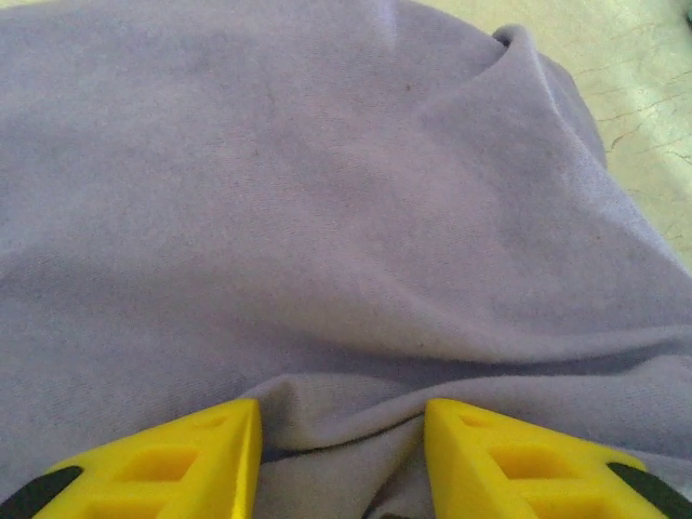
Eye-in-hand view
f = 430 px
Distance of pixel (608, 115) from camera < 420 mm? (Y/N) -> Y.
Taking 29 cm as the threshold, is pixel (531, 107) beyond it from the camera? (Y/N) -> N.
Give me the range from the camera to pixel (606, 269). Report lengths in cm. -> 11.2 cm.
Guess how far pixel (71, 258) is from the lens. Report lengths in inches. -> 3.7 in.
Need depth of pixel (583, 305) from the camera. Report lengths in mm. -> 109 mm.
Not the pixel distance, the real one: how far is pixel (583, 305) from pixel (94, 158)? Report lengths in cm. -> 12.8 cm.
